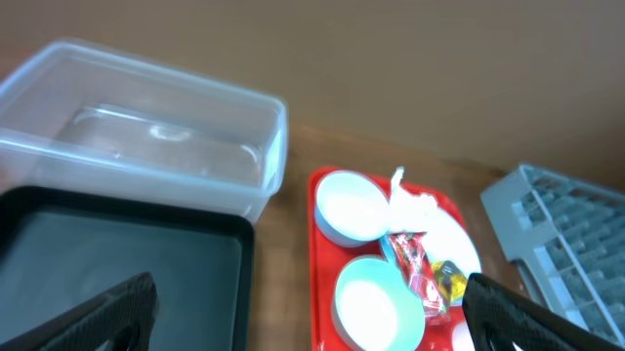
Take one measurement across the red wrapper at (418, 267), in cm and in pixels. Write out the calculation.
Physical size ~ 12.7 cm
Endpoints: (400, 233), (447, 319)
Size in pixels = sqrt((447 - 400)**2 + (319 - 233)**2) = 98 px
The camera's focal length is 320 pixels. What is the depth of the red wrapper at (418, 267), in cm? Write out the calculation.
Depth = focal length * physical size / size in pixels = 320 * 12.7 / 98 = 41.5 cm
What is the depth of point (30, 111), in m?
0.37
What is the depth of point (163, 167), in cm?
45.5
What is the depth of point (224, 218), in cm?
40.6
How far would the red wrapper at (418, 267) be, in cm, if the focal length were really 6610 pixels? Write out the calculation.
Depth = focal length * physical size / size in pixels = 6610 * 12.7 / 98 = 856.6 cm
